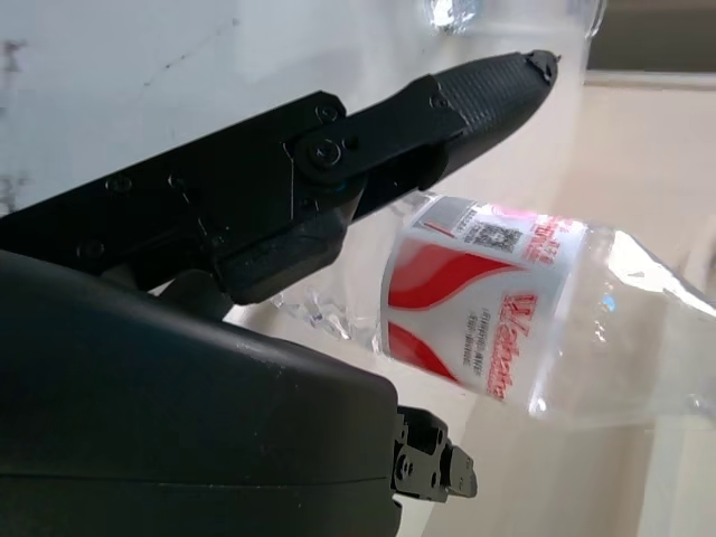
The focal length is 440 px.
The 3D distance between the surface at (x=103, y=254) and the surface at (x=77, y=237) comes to 5 mm.
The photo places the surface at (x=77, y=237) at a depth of 66 mm.
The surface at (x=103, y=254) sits 67 mm from the camera.
